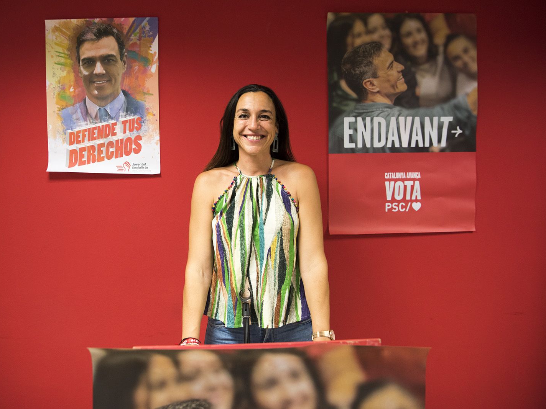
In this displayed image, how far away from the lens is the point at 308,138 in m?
2.27

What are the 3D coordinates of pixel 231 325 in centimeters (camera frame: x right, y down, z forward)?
(-14, 42, 172)

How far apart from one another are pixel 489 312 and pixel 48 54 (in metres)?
2.35

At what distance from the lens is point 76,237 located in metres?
2.25

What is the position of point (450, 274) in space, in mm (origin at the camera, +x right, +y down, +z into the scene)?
(832, 329, 2357)

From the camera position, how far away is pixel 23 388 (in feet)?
7.46

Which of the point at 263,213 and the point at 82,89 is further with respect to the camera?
the point at 82,89

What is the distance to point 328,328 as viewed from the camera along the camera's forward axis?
167 centimetres

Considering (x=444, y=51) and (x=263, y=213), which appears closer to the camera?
(x=263, y=213)

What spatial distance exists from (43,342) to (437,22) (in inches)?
91.6

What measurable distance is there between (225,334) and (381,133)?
1.15m

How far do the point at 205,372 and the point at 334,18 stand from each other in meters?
1.74

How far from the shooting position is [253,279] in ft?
5.57

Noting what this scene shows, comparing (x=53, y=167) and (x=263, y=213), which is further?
(x=53, y=167)

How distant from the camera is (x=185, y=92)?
2.23 metres

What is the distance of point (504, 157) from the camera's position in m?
2.35

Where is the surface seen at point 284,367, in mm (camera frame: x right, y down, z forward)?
(24, 336, 1024)

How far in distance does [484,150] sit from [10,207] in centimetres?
220

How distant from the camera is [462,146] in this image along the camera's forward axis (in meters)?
2.32

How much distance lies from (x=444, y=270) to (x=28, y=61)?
2129 millimetres

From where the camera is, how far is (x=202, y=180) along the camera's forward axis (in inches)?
70.6
